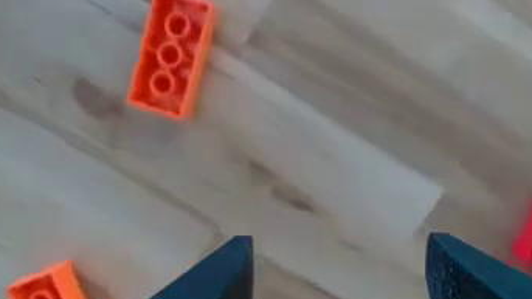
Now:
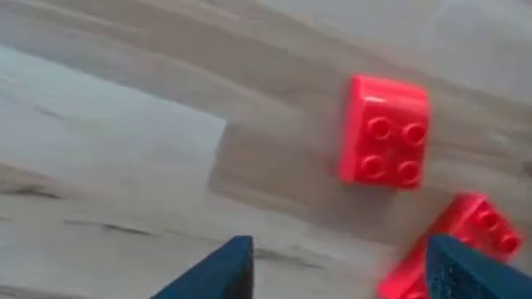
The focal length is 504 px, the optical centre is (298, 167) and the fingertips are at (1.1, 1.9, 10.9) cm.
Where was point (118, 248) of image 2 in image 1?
[344, 257]
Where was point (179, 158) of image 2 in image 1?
[401, 208]
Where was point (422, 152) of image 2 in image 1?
out of view
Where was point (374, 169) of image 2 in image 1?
out of view
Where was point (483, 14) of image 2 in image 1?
out of view
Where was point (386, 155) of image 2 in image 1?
out of view
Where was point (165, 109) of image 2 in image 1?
[402, 172]
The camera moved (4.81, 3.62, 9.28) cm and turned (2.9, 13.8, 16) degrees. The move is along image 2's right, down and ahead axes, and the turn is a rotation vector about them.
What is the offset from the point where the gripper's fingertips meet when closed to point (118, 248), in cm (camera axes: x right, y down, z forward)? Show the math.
Same point in image 1: (344, 257)
Lens distortion: small
Without the rotation = (344, 257) rotated by (-2.9, -13.8, -16) degrees = (250, 284)
Disparity in x = 250 - 118 = 132 px
Pixels from centre = 250 - 298 = -48 px
Depth = (focal length · move right - pixels from centre · move ahead) / disparity = (504 · 4.81 - (-48) · 9.28) / 132 = (2424.24 - (-445.44)) / 132 = 2869.68 / 132 = 21.7 cm
Right of the camera = (x - centre x) · depth / focal length = (118 - 298) · 21.7 / 504 = -7.8 cm
Down from the camera = (y - centre y) · depth / focal length = (248 - 167) · 21.7 / 504 = 3.5 cm
From the fingertips = (right, down, depth) - fingertips = (-7.8, 3.5, 21.7) - (1.1, 1.9, 10.9) = (-8.9, 1.6, 10.8) cm
Between the fingers? no
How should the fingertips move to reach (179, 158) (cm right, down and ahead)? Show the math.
Same point in image 1: (401, 208)
Lens distortion: small
Without the rotation = (401, 208) rotated by (-2.9, -13.8, -16) degrees = (291, 220)
Disparity in x = 291 - 179 = 112 px
Pixels from centre = 291 - 298 = -7 px
Depth = (focal length · move right - pixels from centre · move ahead) / disparity = (504 · 4.81 - (-7) · 9.28) / 112 = (2424.24 - (-64.96)) / 112 = 2489.2 / 112 = 22.2 cm
Right of the camera = (x - centre x) · depth / focal length = (179 - 298) · 22.2 / 504 = -5.2 cm
Down from the camera = (y - centre y) · depth / focal length = (158 - 167) · 22.2 / 504 = -0.4 cm
From the fingertips = (right, down, depth) - fingertips = (-5.2, -0.4, 22.2) - (1.1, 1.9, 10.9) = (-6.3, -2.3, 11.3) cm
Between the fingers? no
